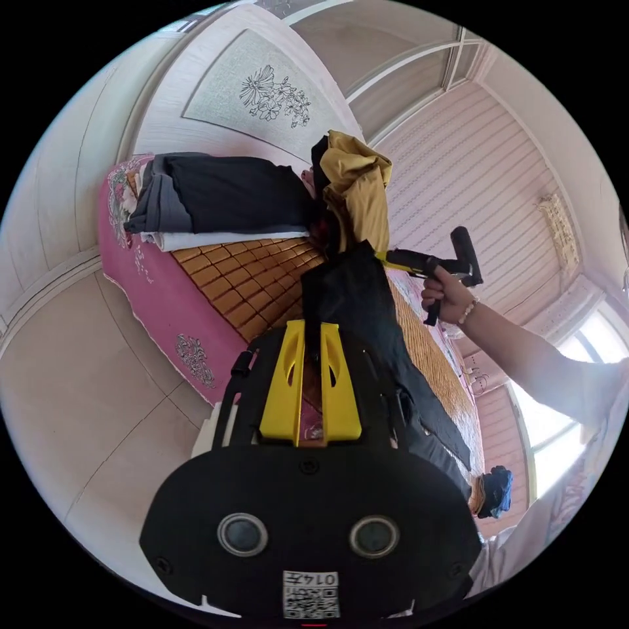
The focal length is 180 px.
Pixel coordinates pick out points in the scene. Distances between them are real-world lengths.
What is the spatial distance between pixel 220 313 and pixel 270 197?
0.816ft

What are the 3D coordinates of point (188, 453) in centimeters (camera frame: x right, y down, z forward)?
(-39.8, 41.2, 39.8)

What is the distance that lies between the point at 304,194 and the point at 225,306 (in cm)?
32.4

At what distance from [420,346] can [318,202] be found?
651mm

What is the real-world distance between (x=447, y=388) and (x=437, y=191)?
183.7 centimetres

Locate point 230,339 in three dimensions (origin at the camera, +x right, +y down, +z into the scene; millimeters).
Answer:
(-105, 22, 210)

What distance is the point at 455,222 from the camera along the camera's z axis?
4.658ft

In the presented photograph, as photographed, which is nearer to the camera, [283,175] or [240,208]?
[240,208]

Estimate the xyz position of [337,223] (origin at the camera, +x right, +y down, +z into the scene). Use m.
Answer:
(0.043, -0.198, 0.342)

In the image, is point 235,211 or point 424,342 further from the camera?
point 424,342

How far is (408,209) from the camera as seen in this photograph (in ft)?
5.15

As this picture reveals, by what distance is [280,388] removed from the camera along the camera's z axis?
7.6cm

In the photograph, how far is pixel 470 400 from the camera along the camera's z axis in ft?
3.59

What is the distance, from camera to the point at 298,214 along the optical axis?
341mm

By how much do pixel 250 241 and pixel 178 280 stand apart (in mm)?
151

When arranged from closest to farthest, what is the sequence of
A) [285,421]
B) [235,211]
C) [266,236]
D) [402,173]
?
1. [285,421]
2. [235,211]
3. [266,236]
4. [402,173]

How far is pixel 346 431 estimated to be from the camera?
2.39 inches

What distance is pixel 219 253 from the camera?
9.52 inches

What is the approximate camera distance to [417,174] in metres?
1.33

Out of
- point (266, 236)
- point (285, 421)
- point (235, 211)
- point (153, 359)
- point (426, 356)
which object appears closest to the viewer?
point (285, 421)

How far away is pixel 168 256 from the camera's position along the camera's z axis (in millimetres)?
190

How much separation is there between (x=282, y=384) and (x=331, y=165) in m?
0.46

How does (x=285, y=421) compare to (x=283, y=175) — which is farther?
(x=283, y=175)
